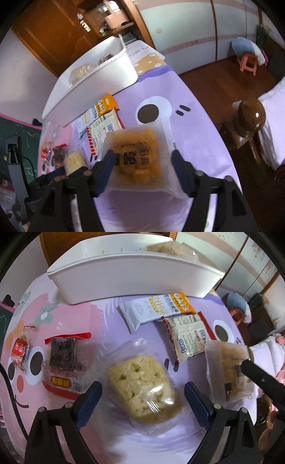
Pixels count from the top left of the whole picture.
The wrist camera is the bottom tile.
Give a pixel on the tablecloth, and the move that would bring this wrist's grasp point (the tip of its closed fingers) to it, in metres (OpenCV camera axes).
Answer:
(100, 321), offset (-0.064, -0.084, 0.026)

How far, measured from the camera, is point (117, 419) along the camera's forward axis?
113mm

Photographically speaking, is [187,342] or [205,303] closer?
[187,342]

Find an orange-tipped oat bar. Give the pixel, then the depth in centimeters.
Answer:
(156, 308), 15.1 centimeters

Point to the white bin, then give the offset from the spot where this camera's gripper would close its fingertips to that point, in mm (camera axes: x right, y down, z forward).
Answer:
(128, 274), offset (-19, -150, 1)

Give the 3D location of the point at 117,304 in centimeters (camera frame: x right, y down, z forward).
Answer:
(-4.2, -8.2, 17.0)

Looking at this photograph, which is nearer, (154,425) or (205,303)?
(154,425)

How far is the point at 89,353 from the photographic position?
0.452 ft

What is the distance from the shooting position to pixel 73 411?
6.1 cm

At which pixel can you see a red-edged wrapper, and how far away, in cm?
(62, 353), 11.1 cm

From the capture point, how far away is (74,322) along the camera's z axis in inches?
5.98

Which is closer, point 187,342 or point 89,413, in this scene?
point 89,413

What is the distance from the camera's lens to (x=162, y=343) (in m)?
0.15

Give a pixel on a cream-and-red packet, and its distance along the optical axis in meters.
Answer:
(188, 337), 0.142 meters

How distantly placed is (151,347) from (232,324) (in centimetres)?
22.5

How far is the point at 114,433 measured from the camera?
0.11 metres

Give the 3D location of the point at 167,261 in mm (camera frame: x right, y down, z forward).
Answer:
(37, -129, 111)

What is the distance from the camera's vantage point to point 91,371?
13.0cm

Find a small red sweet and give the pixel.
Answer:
(18, 351)

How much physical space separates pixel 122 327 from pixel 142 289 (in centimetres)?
7.8

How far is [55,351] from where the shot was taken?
109mm

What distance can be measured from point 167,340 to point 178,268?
0.381 feet

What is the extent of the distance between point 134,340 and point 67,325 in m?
0.12
